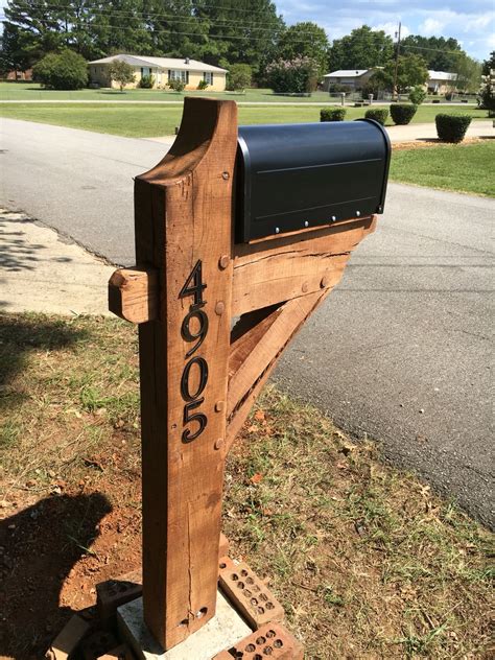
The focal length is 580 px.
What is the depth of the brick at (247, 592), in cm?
199.5
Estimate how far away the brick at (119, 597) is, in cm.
200.2
